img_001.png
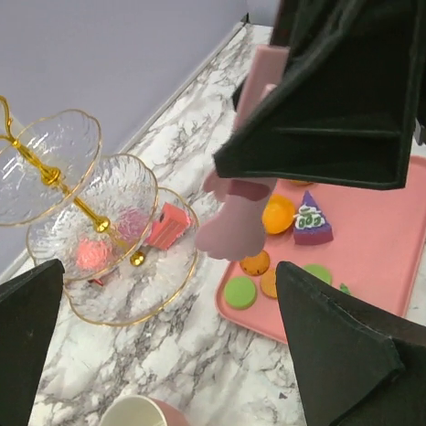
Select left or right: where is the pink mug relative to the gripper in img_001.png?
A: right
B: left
B
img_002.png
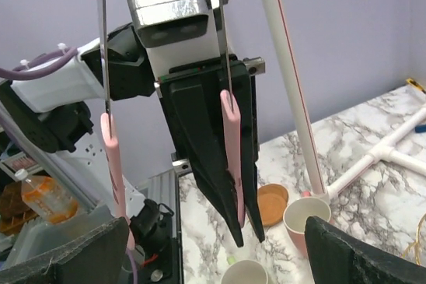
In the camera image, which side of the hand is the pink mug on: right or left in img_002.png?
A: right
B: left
A
